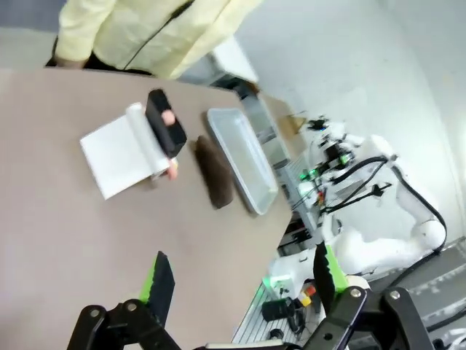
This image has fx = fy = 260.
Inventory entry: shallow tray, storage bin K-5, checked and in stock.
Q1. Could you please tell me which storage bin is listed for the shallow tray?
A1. Bin K-5.

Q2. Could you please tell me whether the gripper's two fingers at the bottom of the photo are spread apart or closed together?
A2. The gripper's two fingers are spread apart.

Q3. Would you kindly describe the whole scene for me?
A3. A tabletop holds a white item, a black object, a dark brown item and a pale shallow tray, with a person in a light yellow top at its far side. A white robot arm and some equipment stand to the right against a pale wall. The black and green fingers of a gripper show along the bottom edge.

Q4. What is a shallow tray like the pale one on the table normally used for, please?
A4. Holding or carrying items.

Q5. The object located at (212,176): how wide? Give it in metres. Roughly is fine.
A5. 0.06

